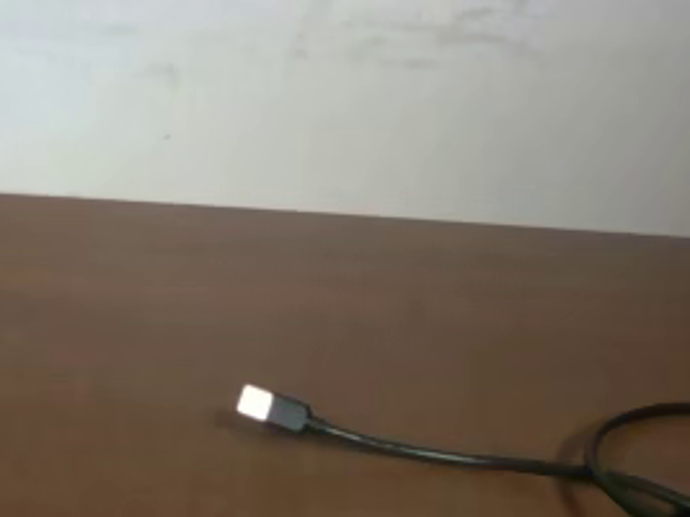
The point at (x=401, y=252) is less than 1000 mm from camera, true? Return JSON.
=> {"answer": true}
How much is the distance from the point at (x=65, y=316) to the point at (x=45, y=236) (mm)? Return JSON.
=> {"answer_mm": 109}
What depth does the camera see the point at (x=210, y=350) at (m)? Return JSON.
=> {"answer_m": 0.447}
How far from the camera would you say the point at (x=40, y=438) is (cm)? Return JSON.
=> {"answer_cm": 36.4}
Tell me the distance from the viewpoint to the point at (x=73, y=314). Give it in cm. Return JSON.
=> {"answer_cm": 46.3}
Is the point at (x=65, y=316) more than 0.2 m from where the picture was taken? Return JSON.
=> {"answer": true}
